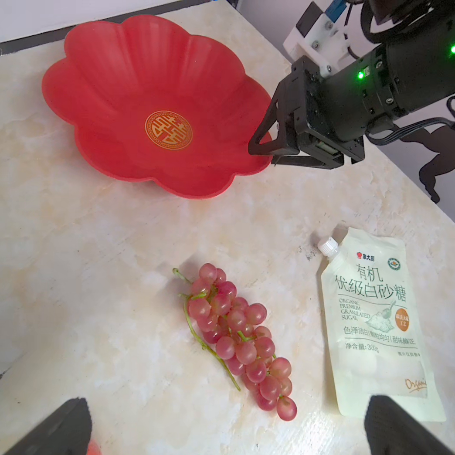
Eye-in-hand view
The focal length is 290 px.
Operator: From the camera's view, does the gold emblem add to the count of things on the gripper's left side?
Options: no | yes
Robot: yes
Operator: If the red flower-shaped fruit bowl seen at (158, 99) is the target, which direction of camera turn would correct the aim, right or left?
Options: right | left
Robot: left
